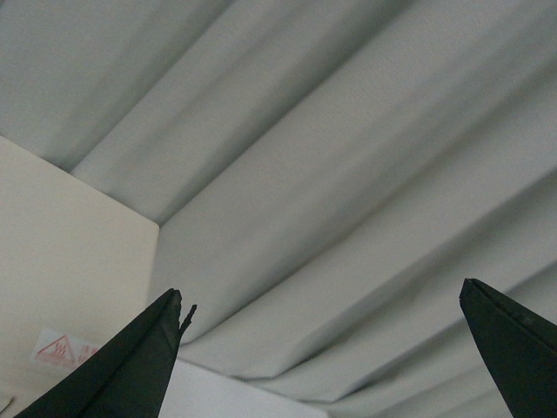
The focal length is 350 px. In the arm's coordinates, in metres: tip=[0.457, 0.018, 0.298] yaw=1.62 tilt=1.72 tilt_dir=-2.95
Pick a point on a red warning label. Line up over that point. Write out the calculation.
Red warning label: at (64, 349)
Spot straight below the gripper: below the picture
Gap right in the picture ≈ -0.034 m
Gap up in the picture ≈ 0.088 m
Picture right, in the arm's axes = (cos(yaw), sin(yaw)) = (cos(1.62), sin(1.62)) = (-0.049, 0.999)
Picture up, in the arm's axes = (-sin(yaw), cos(yaw)) = (-0.999, -0.049)
Move = gap right × picture right + gap up × picture up = -0.034 × (-0.049, 0.999) + 0.088 × (-0.999, -0.049) = (-0.086, -0.038) m
Goal = tip + move = (0.457, 0.018) + (-0.086, -0.038) = (0.371, -0.020) m
Length of the move = √((-0.086)² + (-0.038)²) = 0.094 m
Lined up before the move (within 0.02 m)? 0.094 ≥ 0.02, so no
